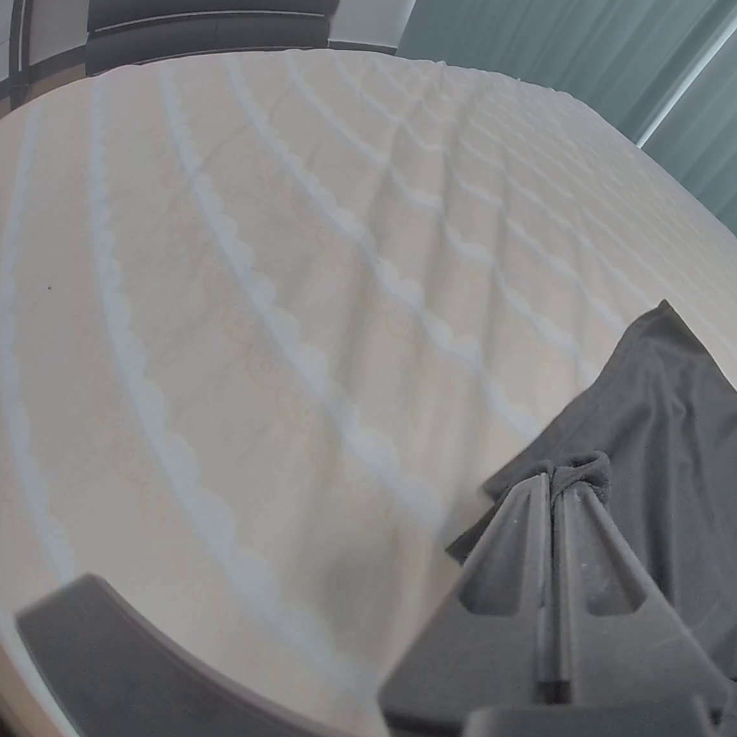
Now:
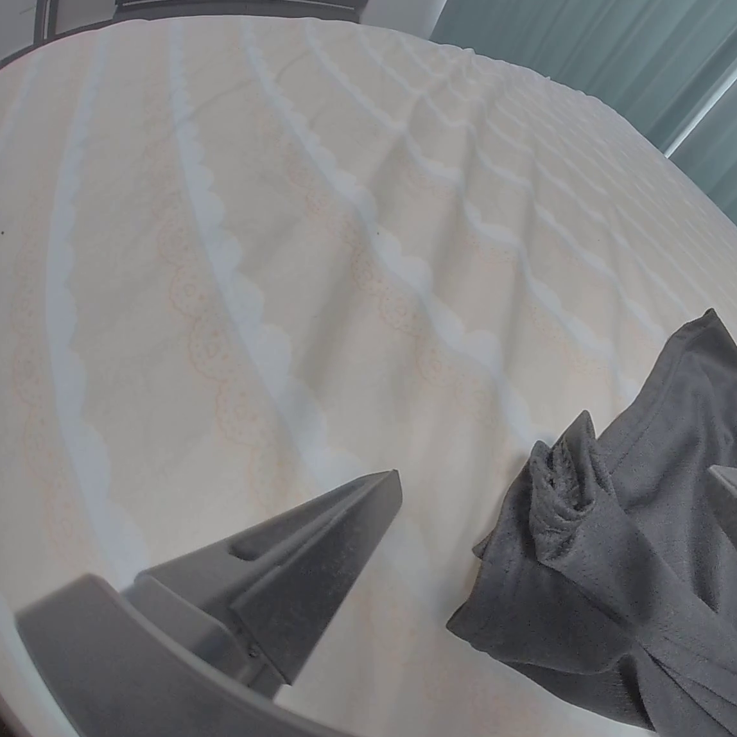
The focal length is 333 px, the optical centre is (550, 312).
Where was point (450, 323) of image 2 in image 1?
[442, 330]
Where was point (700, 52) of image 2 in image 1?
[669, 41]
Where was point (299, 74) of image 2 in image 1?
[288, 113]
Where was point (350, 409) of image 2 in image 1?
[374, 400]
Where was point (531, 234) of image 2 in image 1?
[503, 247]
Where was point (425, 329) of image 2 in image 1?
[423, 336]
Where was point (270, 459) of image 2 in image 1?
[322, 440]
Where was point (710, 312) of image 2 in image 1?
[663, 303]
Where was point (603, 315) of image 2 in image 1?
[567, 313]
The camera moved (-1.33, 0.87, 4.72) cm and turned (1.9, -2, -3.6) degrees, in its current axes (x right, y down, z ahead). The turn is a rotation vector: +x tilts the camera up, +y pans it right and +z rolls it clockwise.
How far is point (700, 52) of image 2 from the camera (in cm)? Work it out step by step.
Same point in image 1: (669, 41)
Lens distortion: too large to triangulate
Depth by eye ~ 106.0 cm
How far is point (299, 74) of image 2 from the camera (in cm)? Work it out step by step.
Same point in image 1: (288, 113)
Lens distortion: too large to triangulate
Depth by eye ~ 21.2 cm
